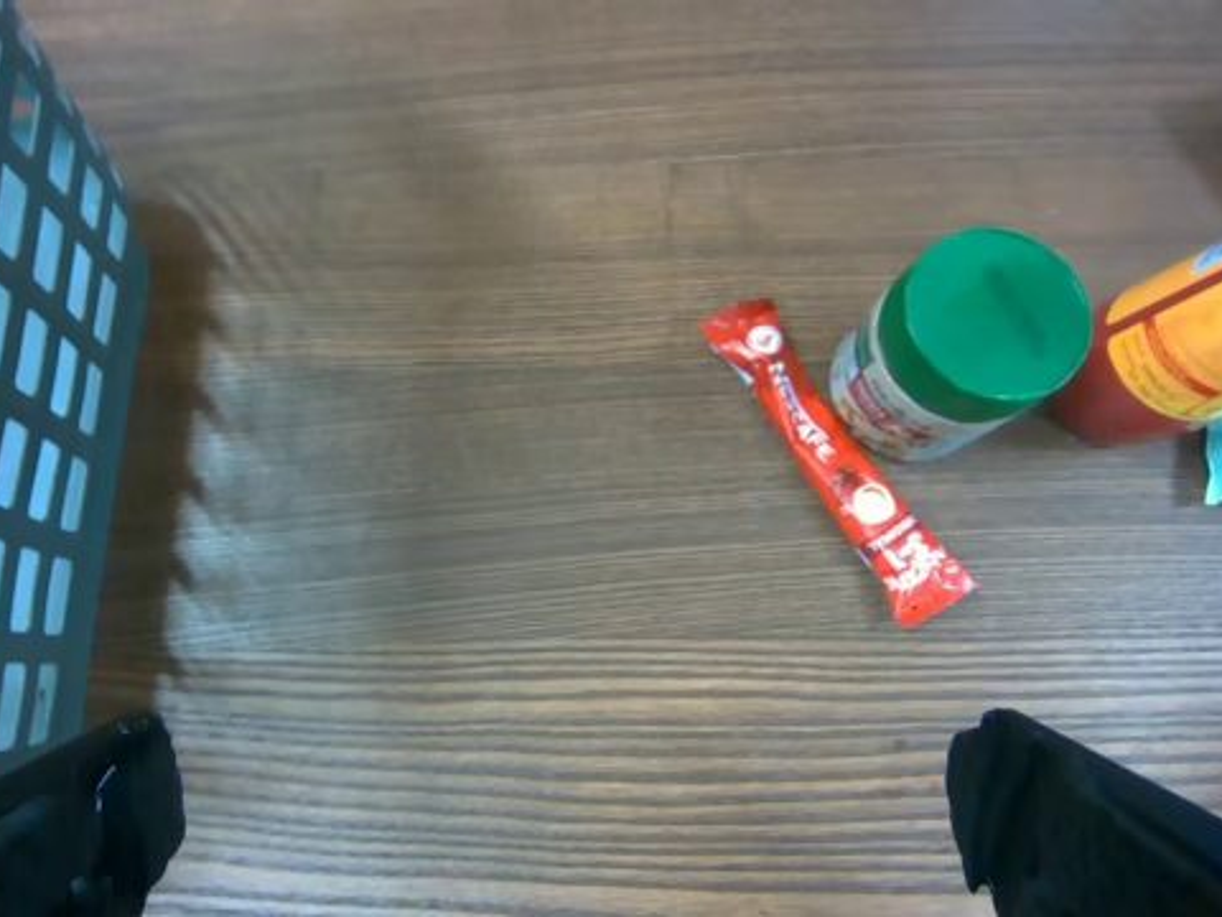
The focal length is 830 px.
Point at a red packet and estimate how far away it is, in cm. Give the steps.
Position in the image: (922, 574)
Edges: (736, 304), (941, 611)
Span in the image = √((941 - 736)² + (611 - 304)²) = 369 px
Actual span ≈ 15.2 cm
Distance = focal length · actual span / span in the image = 830 · 15.2 / 369 = 34.2 cm
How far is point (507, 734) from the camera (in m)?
0.327
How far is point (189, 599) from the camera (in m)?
0.340
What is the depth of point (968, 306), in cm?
28.3
